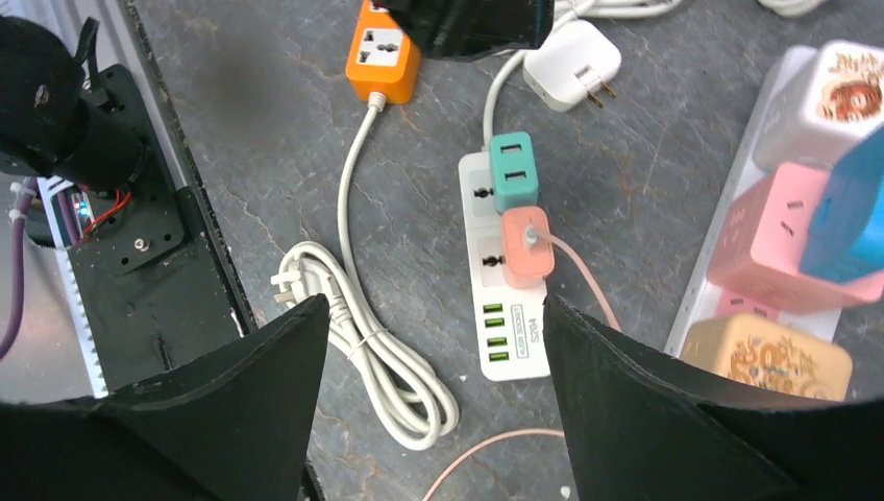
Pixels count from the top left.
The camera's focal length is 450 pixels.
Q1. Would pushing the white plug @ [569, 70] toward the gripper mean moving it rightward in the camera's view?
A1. no

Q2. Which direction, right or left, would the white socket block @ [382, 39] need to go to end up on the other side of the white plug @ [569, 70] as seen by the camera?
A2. right

